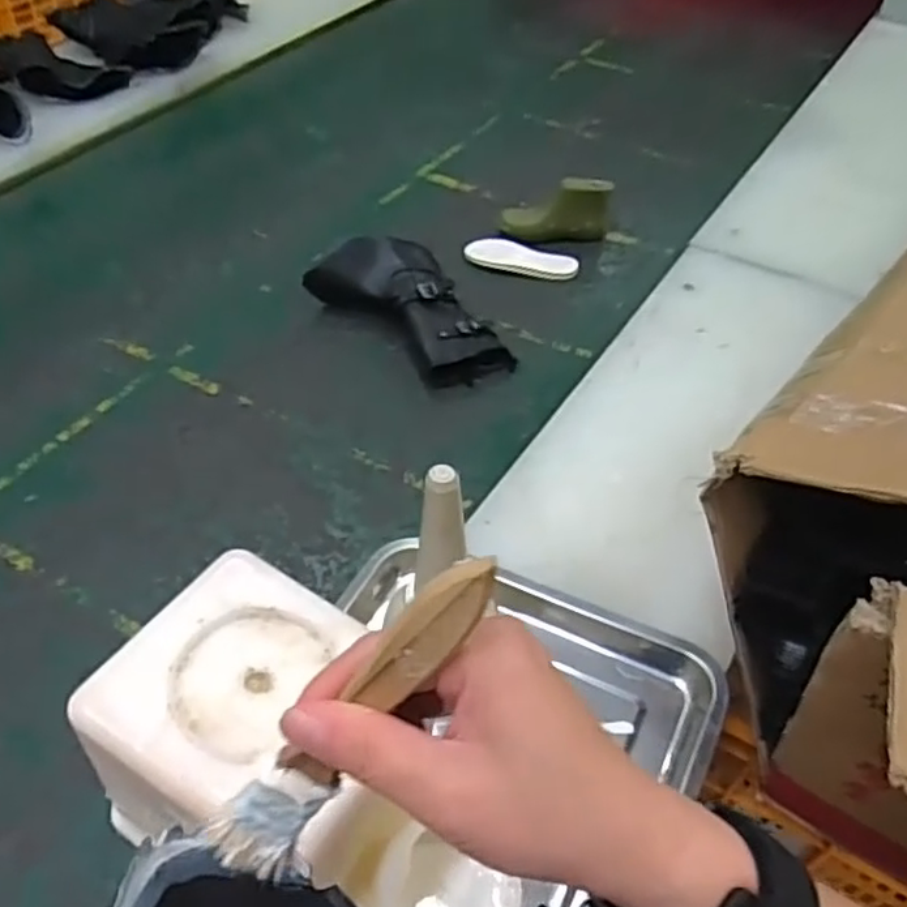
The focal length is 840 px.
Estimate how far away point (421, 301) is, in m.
0.92
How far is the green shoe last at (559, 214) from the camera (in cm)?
110.8
